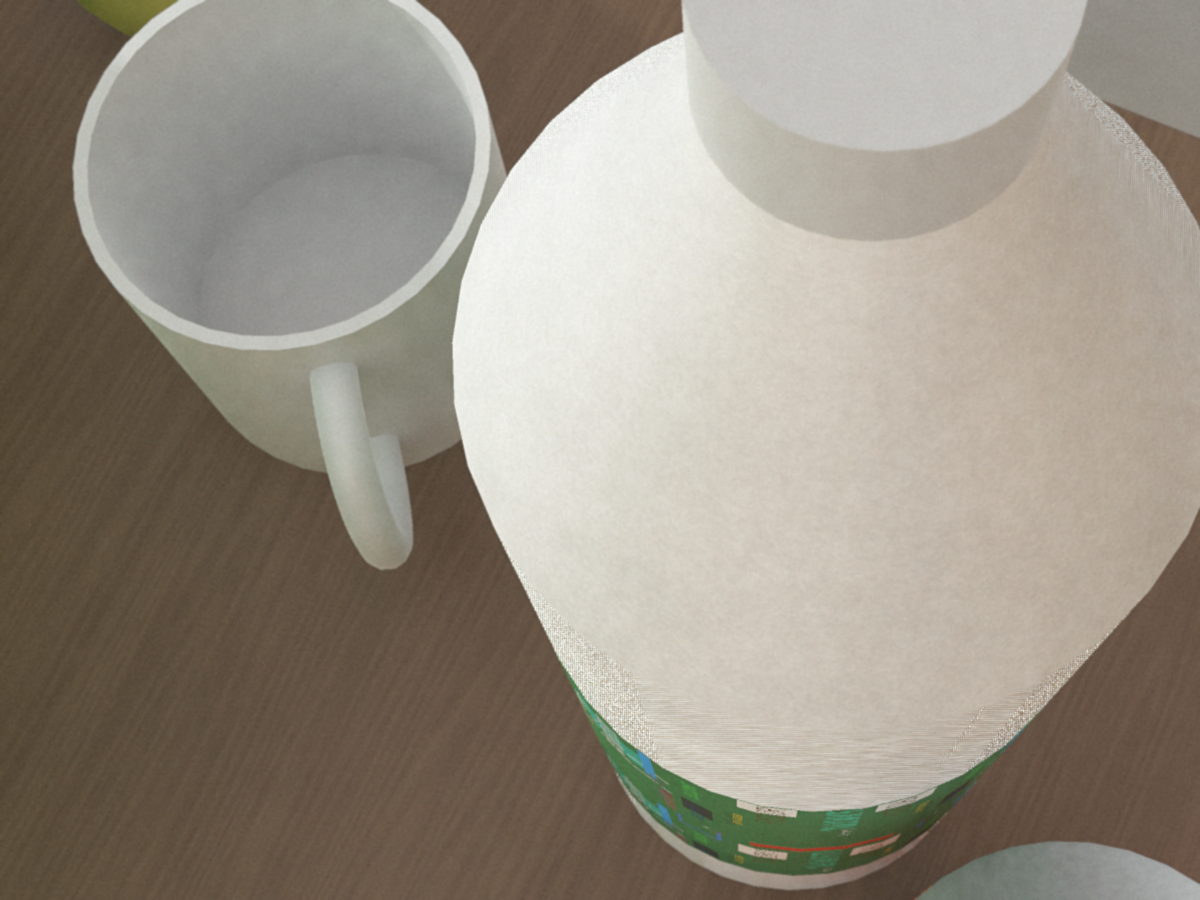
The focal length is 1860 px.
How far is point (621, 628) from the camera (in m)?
0.20
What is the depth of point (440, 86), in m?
0.42
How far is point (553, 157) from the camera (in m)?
0.20
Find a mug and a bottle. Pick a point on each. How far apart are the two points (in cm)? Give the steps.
Mug: pixel (300, 226), depth ≈ 47.4 cm
Bottle: pixel (831, 409), depth ≈ 16.6 cm
Difference across the image ≈ 11.1 cm
Depth difference = 47.4 - 16.6 = 30.8 cm
Straight-line distance = √(difference across the image² + depth difference²) = √(11.1² + 30.8²) = 32.7 cm
